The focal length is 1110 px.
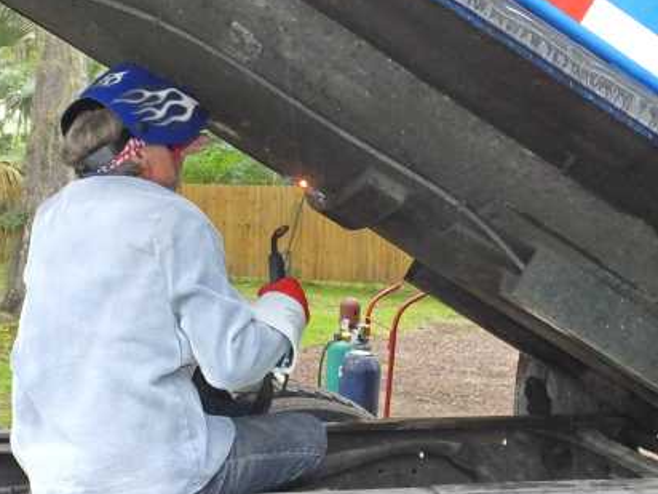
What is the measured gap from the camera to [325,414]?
4388 millimetres

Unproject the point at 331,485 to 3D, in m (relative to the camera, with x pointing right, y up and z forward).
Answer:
(0.01, -0.77, 3.64)

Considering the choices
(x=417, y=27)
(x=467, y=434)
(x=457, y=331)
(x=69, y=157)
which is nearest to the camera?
(x=417, y=27)

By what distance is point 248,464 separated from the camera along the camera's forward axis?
2813 mm

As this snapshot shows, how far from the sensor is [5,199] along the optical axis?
11980mm

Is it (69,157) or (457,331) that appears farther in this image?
(457,331)

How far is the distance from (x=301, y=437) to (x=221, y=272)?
25.0 inches

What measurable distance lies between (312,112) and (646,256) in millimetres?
862

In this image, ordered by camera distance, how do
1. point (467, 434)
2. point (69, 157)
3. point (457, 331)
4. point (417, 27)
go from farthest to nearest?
point (457, 331) → point (467, 434) → point (69, 157) → point (417, 27)

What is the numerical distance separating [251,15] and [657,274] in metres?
1.14

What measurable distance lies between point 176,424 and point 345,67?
3.00 ft

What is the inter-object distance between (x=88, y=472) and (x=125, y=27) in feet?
3.95

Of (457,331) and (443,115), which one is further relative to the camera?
(457,331)

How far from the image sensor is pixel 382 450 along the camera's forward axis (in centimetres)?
364

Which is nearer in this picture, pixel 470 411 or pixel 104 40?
pixel 104 40

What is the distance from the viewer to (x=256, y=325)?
2.55 meters

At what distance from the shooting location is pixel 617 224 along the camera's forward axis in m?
2.68

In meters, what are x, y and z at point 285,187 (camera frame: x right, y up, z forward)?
(-0.88, 1.18, 22.18)

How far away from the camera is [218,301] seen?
2.53m

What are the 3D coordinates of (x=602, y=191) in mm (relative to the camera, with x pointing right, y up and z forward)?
(631, 131, 2622)

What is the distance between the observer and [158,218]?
8.30ft

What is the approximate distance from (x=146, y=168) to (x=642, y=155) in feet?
3.85

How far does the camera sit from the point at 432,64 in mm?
2492
